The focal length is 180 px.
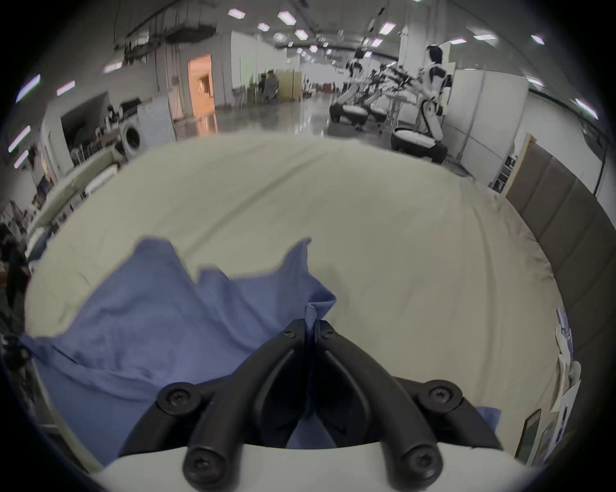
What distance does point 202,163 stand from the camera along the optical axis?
1.464ft

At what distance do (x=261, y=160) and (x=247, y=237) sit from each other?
0.289 metres

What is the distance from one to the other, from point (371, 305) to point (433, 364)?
0.360ft

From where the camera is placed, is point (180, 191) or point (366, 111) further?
point (366, 111)

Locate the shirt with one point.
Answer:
(160, 319)

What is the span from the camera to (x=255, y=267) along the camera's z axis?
0.746ft

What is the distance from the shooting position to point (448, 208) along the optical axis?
1.179 ft

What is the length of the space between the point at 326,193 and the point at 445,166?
2.849 metres

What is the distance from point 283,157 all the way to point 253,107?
666.5cm

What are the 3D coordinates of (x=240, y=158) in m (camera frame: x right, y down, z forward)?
(-0.193, -0.252, 0.461)

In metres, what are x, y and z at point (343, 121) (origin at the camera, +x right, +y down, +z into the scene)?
(0.670, -2.361, 2.883)

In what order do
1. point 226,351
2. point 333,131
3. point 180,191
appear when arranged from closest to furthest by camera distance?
point 226,351, point 180,191, point 333,131

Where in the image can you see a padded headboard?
(566, 227)

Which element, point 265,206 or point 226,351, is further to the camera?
point 265,206

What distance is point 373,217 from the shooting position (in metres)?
0.306

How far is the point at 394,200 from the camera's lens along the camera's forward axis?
0.353 metres

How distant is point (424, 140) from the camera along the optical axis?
5.261ft

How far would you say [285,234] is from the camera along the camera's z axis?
268 mm

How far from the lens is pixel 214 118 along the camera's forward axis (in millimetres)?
3838
